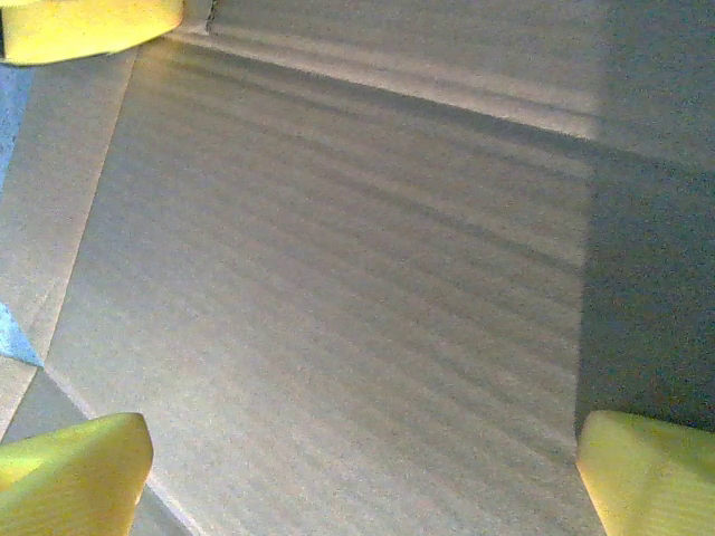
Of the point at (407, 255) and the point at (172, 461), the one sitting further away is the point at (172, 461).
